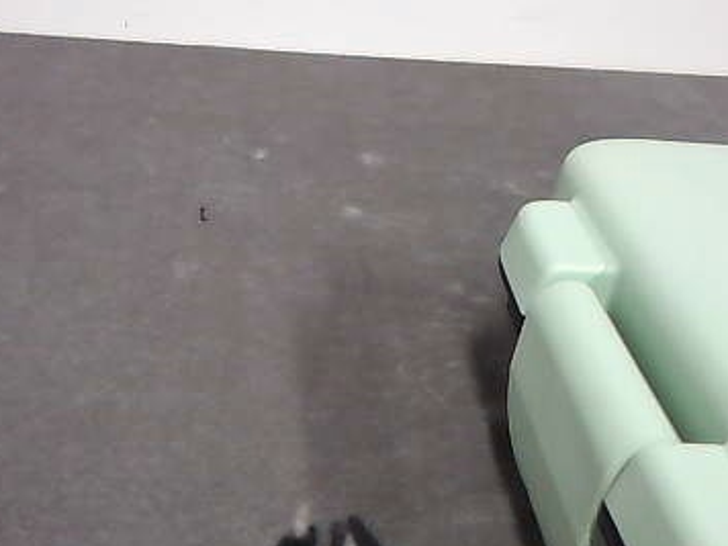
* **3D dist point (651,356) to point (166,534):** 15 cm
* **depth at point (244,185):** 49 cm
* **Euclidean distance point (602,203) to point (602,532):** 12 cm
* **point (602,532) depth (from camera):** 22 cm
